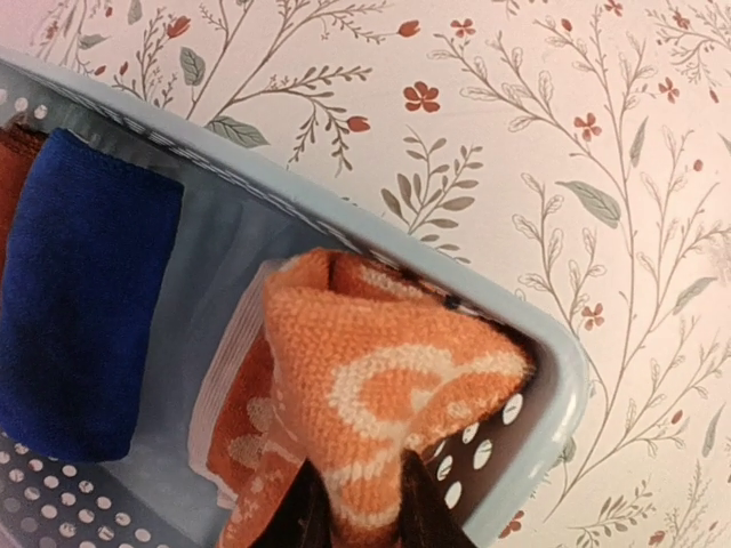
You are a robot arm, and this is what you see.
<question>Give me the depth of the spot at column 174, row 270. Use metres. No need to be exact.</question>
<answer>About 0.17 metres.</answer>
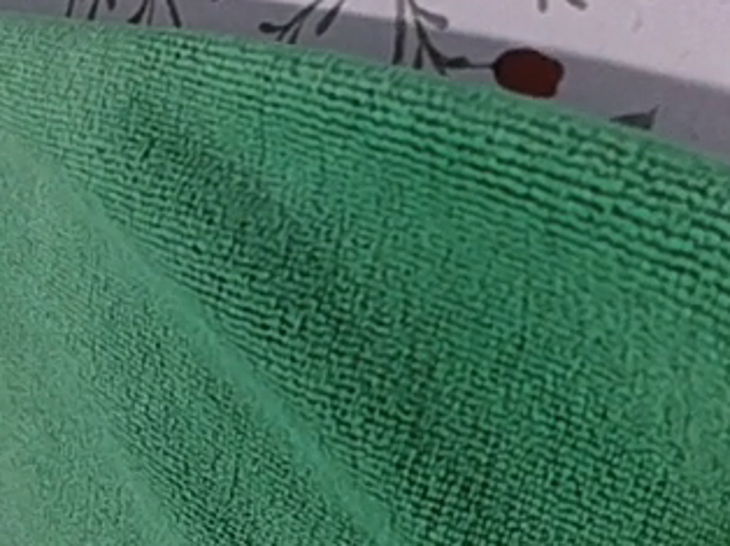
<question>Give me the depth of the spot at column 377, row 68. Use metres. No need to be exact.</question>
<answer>About 0.09 metres.</answer>
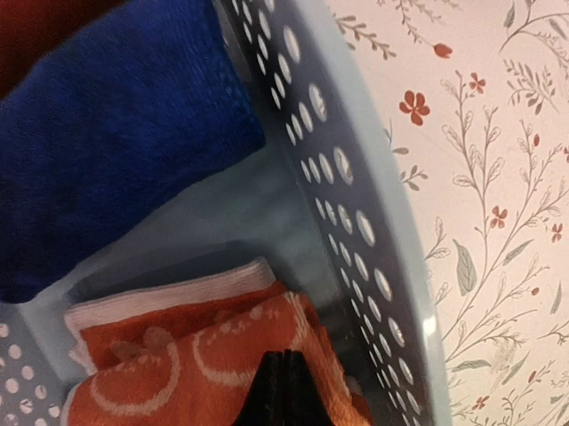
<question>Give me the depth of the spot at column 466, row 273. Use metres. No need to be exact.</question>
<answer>About 0.14 metres.</answer>
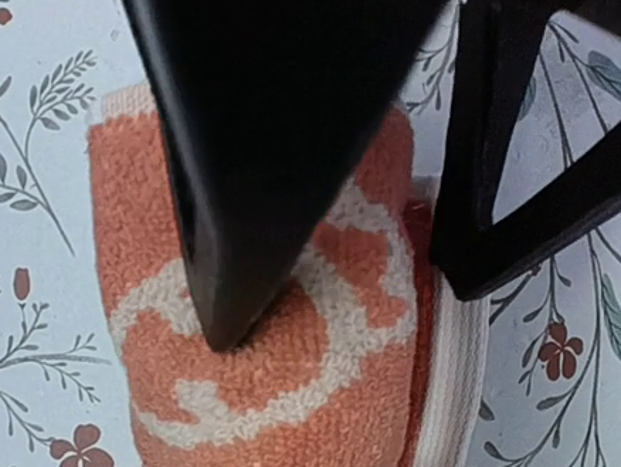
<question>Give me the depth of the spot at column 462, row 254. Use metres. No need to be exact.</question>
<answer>About 0.10 metres.</answer>
